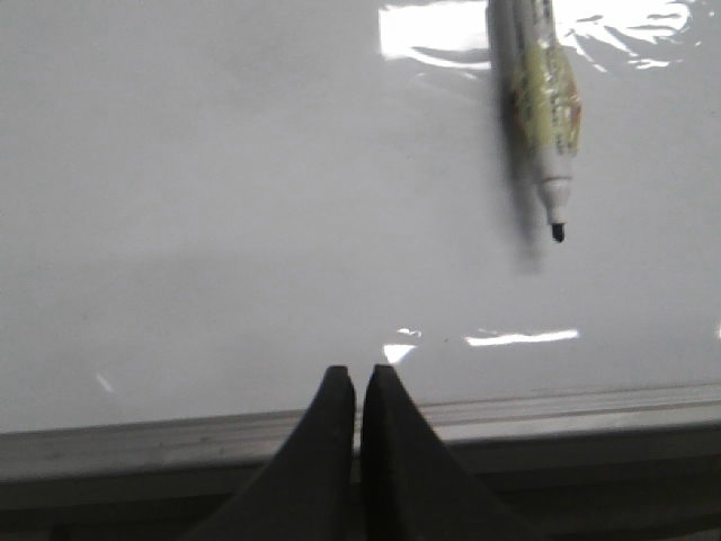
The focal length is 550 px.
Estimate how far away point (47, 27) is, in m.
0.249
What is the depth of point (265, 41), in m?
0.251
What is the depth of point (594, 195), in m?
0.244
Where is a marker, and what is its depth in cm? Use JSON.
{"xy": [546, 100], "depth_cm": 22.7}
